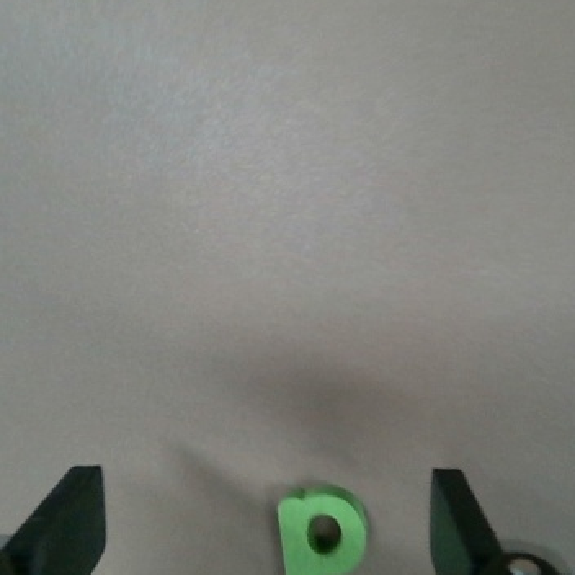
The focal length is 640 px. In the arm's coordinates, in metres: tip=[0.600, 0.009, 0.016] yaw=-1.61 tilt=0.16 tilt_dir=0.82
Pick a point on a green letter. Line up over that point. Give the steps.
Green letter: at (320, 518)
Where the gripper would land: (281, 481)
Error right in the image: about 0.011 m
Error up in the image: about -0.011 m
Image right, in the arm's axes = (cos(yaw), sin(yaw)) = (cos(-1.61), sin(-1.61)) = (-0.039, -0.999)
Image up, in the arm's axes = (-sin(yaw), cos(yaw)) = (0.999, -0.039)
Move = error right * image right + error up * image up = 0.011 * (-0.039, -0.999) + (-0.011) * (0.999, -0.039) = (-0.011, -0.011) m
Target = tip + move = (0.600, 0.009) + (-0.011, -0.011) = (0.589, -0.002) m
Distance to move = sqrt((-0.011)^2 + (-0.011)^2) = 0.016 m
Lined up to begin with (within 0.02 m)? 0.016 < 0.02, so yes
